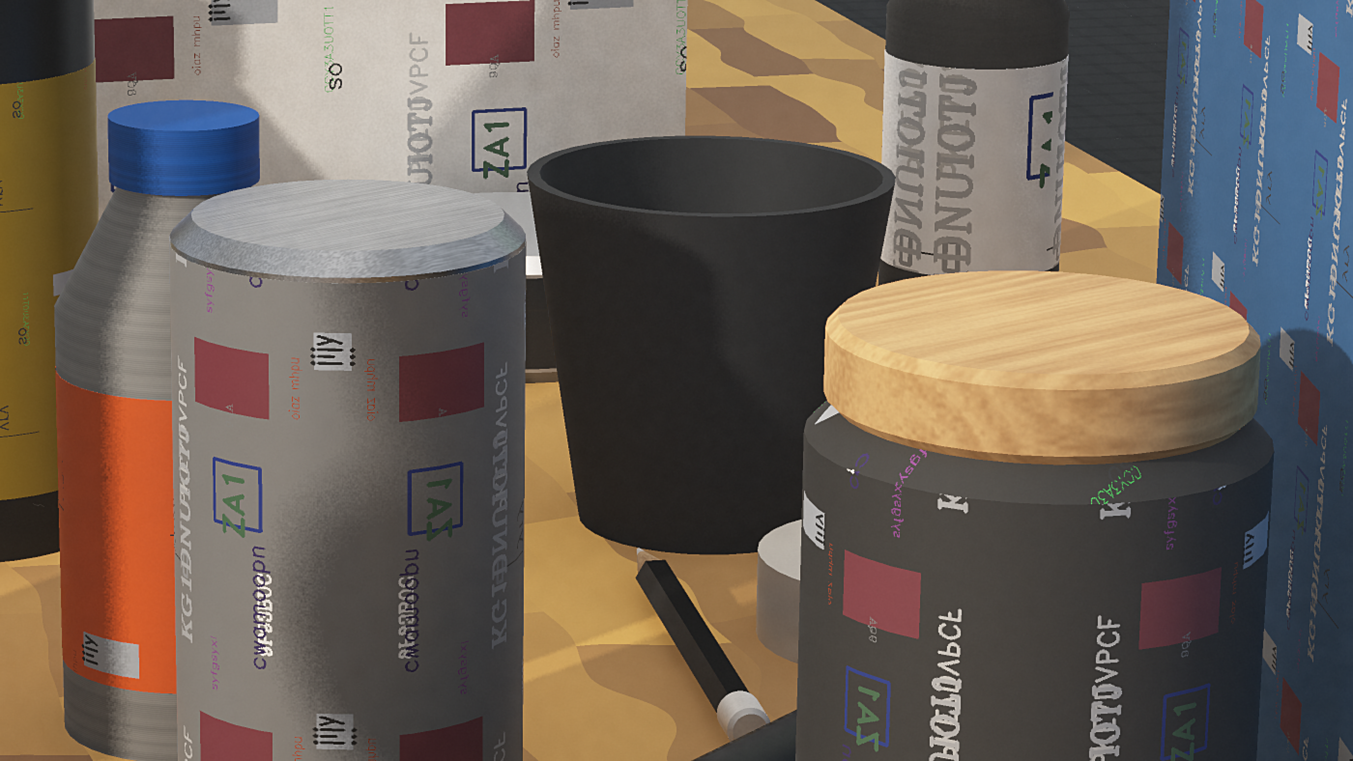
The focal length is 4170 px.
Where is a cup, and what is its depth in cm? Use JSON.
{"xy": [698, 324], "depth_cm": 95.2}
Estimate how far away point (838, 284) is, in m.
0.962
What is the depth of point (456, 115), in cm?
118.3
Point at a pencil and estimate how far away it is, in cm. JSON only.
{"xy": [700, 648], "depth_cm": 88.6}
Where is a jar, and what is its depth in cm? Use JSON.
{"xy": [1033, 525], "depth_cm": 66.3}
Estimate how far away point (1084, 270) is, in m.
1.250
